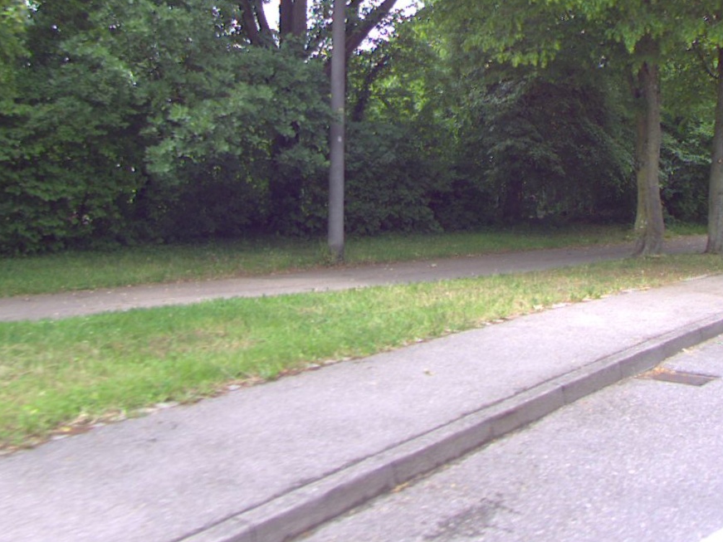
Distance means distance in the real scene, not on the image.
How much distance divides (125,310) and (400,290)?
11.6ft

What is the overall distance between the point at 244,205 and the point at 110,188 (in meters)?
3.98

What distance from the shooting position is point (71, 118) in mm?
14464

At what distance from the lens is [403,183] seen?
2112 centimetres

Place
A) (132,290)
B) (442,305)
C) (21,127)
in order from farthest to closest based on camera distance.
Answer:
(21,127)
(132,290)
(442,305)

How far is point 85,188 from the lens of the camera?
15.3 m

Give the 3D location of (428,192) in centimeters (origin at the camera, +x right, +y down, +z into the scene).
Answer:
(193, -221, 2394)

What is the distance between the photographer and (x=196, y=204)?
18248 mm

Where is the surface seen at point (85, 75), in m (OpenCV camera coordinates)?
(-4.81, -3.25, 13.81)

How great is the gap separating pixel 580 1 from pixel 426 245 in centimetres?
762

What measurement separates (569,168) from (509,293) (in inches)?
555

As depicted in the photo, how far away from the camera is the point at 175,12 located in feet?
45.2

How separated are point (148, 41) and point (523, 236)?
11.2 m

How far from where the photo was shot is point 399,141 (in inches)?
804

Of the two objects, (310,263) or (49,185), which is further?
(310,263)

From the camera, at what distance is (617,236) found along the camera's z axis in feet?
75.5

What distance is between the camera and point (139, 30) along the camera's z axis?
13662mm

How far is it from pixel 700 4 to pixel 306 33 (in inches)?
387

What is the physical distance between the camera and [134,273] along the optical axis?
1366cm

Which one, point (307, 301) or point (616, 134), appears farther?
point (616, 134)

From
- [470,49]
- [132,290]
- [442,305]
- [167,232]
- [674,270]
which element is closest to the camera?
[442,305]

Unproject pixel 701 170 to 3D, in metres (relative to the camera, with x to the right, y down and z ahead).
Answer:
(10.57, -3.05, 26.27)

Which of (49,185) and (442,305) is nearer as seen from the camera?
(442,305)
